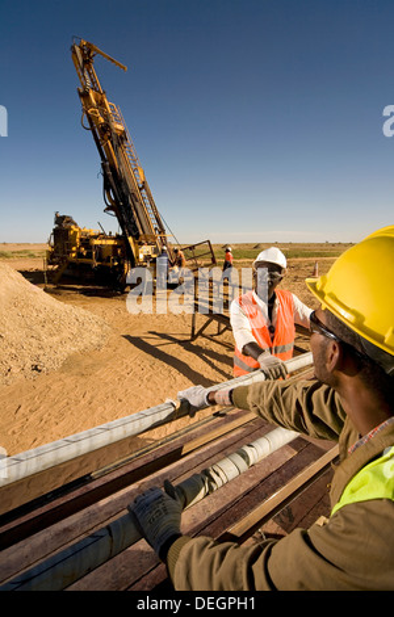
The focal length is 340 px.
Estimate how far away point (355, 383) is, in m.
1.38
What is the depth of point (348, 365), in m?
1.39
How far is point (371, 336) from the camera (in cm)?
134.5
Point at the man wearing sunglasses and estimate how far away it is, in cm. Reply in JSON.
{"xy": [265, 319], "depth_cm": 247.3}
